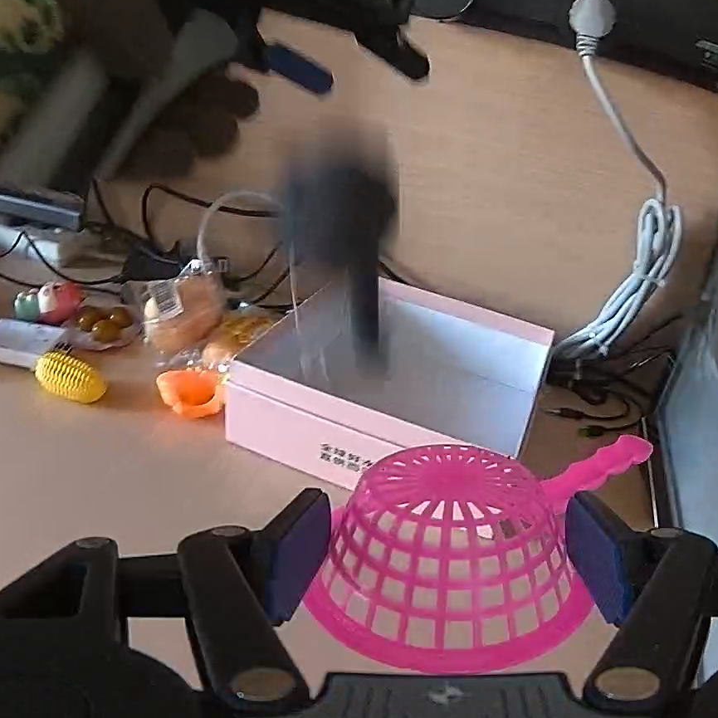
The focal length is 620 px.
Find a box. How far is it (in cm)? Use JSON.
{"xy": [462, 375], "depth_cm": 55.9}
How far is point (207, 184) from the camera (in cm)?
60.0
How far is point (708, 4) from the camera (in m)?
0.421
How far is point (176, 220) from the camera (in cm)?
62.5
